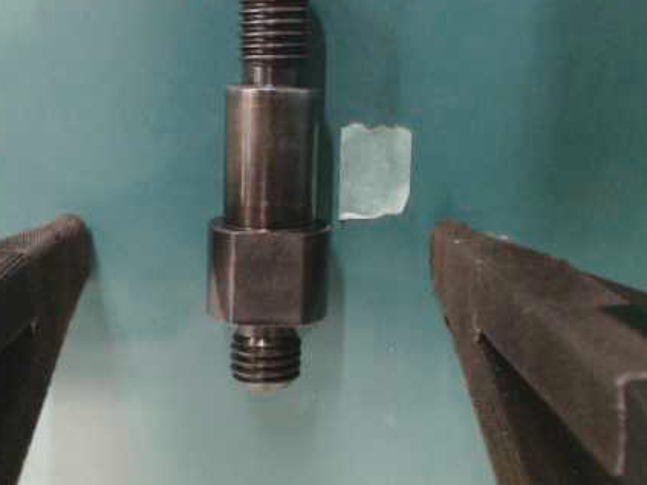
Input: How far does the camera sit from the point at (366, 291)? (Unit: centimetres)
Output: 17.0 cm
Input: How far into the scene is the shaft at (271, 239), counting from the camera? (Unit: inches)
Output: 5.9 in
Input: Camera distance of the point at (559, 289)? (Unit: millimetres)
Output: 117 mm
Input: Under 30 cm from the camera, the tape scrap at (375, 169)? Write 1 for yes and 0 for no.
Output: 1
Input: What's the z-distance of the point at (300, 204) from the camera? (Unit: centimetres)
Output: 15.4 cm
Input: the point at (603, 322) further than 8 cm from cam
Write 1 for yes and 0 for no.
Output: 1
